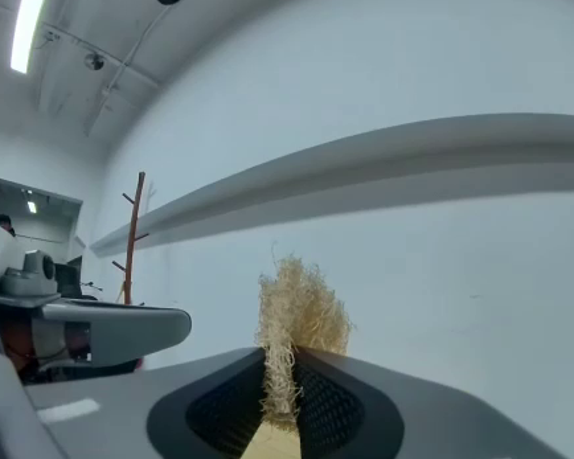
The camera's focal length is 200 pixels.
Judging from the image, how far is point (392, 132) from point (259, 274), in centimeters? My estimate is 60 centimeters.
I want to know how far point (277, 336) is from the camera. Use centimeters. Maybe 10 centimeters.
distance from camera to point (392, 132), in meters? 0.44 meters.
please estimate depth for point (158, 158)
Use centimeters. Roughly 110 centimeters.
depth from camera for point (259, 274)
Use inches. It's 28 inches away.
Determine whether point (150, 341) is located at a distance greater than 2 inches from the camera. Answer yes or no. Yes
